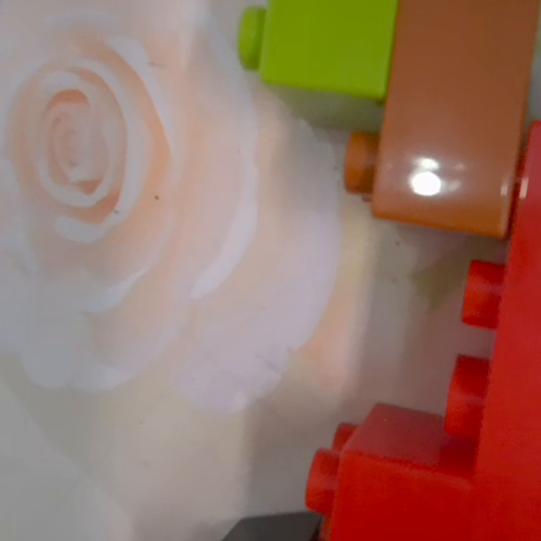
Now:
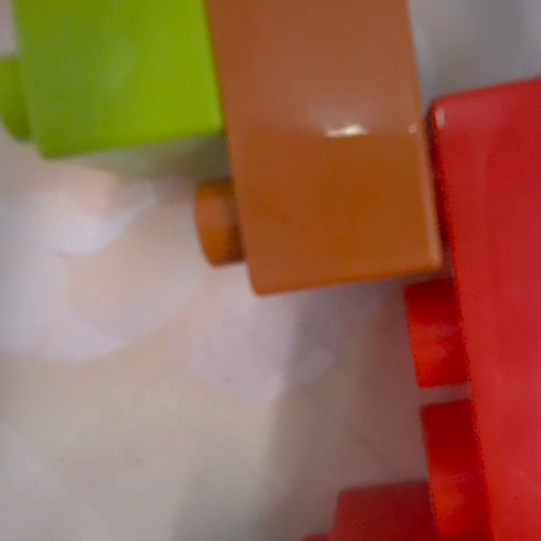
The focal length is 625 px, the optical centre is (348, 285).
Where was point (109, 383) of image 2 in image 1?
[122, 406]
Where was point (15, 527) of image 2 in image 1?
[63, 517]
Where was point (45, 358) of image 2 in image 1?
[77, 389]
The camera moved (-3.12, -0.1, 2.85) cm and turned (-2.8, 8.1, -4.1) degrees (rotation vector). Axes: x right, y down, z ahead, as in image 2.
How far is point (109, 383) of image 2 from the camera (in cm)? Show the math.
In image 1: (122, 406)
Lens distortion: small, but non-square pixels can throw off triangulation
Estimated depth: about 10.2 cm
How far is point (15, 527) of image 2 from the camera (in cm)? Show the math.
In image 1: (63, 517)
Lens distortion: small, but non-square pixels can throw off triangulation
Estimated depth: about 10.5 cm
